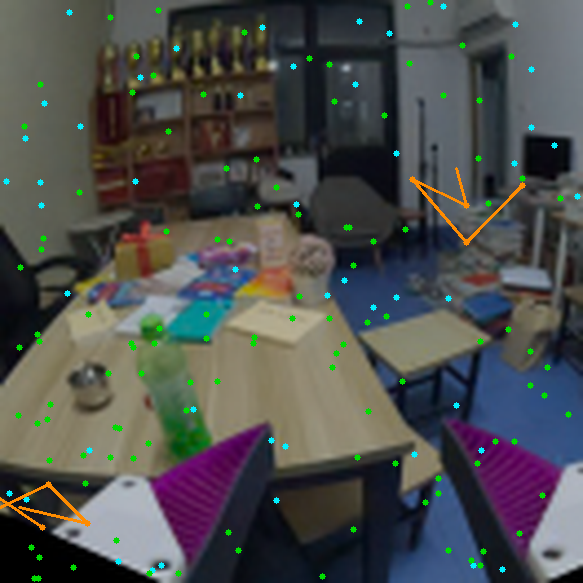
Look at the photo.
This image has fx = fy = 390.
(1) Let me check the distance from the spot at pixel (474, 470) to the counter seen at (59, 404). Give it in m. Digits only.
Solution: 0.720
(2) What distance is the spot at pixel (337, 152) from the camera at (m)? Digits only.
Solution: 3.344
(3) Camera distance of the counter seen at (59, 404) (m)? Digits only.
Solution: 0.598
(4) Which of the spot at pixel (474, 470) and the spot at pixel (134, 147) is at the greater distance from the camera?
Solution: spot at pixel (134, 147)
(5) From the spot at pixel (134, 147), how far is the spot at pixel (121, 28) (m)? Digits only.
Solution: 1.238
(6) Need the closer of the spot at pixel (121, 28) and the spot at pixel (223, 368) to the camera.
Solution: spot at pixel (223, 368)
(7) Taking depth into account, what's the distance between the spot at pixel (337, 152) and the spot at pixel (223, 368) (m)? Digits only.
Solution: 3.042
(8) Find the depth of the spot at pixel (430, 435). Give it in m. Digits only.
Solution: 1.429
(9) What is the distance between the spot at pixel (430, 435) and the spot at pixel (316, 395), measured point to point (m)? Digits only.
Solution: 1.066
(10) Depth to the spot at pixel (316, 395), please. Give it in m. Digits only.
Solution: 0.599
